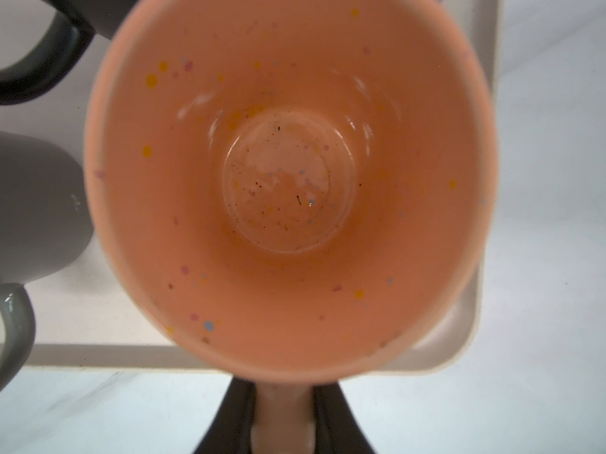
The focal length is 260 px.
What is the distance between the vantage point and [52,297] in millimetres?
148

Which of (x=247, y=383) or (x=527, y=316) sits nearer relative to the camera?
(x=247, y=383)

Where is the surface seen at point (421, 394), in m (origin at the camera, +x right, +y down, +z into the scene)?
(0.074, 0.099, 0.174)

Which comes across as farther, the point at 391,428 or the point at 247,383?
the point at 391,428

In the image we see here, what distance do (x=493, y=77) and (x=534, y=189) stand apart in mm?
65

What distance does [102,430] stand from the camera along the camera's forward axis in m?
0.166

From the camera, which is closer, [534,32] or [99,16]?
[99,16]

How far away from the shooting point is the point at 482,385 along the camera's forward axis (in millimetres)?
175

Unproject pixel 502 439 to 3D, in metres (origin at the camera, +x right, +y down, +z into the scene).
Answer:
(0.126, 0.127, 0.181)

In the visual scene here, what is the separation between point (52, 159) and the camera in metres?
0.122

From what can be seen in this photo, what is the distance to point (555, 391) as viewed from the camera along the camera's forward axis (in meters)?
0.177

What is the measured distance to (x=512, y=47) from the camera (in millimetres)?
145

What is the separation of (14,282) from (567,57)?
30.5cm

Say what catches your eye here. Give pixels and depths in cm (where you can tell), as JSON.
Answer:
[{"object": "tray", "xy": [472, 326], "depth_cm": 15.3}, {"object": "orange cup", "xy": [282, 177]}]

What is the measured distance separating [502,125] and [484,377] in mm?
143

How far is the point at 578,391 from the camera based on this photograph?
17.8 centimetres

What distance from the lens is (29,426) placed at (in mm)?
162

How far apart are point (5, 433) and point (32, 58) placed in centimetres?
22.9
